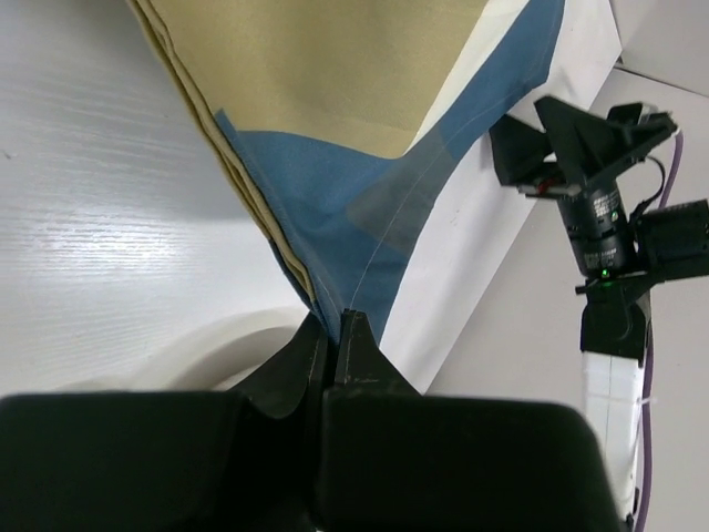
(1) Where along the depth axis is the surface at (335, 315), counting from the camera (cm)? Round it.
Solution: Roughly 13 centimetres.
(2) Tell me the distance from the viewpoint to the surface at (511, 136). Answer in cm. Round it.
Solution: Roughly 44 centimetres.
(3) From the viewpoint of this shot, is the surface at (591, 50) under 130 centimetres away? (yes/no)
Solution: Yes.
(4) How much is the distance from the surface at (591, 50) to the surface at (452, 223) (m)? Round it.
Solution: Roughly 0.30 metres.
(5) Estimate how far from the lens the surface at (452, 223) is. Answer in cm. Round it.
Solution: Roughly 52 centimetres.
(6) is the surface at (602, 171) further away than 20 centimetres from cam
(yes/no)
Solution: Yes.
